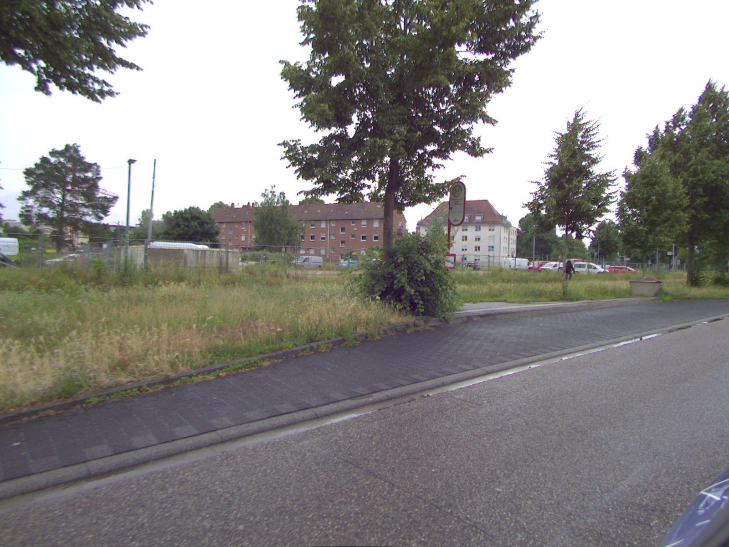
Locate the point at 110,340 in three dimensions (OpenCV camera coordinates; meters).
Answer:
(-3.62, 0.92, 6.35)

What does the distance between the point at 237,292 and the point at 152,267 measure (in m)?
8.71

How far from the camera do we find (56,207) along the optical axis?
208 ft

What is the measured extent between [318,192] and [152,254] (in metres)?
12.1

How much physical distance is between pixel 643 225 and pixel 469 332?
1879cm

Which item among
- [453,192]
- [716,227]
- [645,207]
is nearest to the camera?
[453,192]

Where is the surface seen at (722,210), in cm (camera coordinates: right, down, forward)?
(2257, -382, 2919)

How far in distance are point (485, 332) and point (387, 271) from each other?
291 cm

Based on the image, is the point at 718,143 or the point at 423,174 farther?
the point at 718,143

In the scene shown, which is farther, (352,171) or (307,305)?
(352,171)

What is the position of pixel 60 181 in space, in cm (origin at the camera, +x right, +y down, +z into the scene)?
(-4237, -1233, 6177)

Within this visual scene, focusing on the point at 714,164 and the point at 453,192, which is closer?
the point at 453,192

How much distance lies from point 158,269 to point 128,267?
1.17 m

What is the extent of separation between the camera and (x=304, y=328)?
7822 mm

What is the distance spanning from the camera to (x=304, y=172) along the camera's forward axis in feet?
32.2

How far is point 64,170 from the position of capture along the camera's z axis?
62.5 meters

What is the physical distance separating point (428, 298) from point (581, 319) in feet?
15.5

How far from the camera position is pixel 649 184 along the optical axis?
2448 centimetres

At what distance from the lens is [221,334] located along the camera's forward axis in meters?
6.95

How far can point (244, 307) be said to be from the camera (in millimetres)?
9268

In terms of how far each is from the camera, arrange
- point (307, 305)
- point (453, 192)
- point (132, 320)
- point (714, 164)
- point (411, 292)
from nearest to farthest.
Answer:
point (132, 320) < point (307, 305) < point (411, 292) < point (453, 192) < point (714, 164)

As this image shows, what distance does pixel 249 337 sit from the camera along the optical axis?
7.05 meters

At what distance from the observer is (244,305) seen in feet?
30.4
